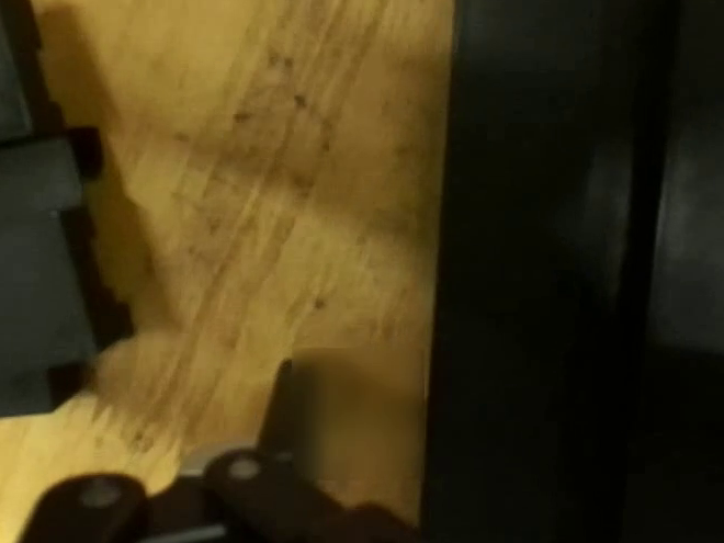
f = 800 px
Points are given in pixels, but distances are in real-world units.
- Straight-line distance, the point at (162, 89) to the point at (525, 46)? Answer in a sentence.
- Measured point to point, the point at (162, 89) and the point at (525, 46) are 6.7 centimetres apart.
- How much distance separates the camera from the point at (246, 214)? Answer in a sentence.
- From where the picture was taken, the point at (246, 214) is about 15.5 centimetres away.
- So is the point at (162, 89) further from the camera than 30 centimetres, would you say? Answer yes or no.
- No.
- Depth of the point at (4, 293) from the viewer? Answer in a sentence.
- The picture puts the point at (4, 293) at a depth of 13.9 centimetres.
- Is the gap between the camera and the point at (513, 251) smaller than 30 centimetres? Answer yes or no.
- Yes.
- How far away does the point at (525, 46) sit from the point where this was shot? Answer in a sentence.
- The distance from the camera to the point at (525, 46) is 13.6 centimetres.
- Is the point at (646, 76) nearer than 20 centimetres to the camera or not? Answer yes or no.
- Yes.
